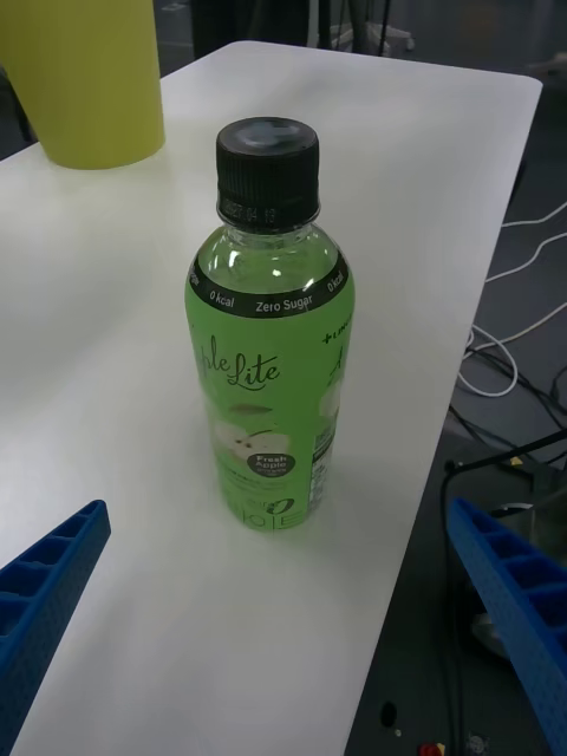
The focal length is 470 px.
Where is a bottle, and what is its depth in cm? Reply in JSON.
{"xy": [271, 313], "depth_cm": 14.6}
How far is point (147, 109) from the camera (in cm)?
55.8
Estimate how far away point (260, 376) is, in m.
0.16
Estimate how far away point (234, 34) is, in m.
1.54
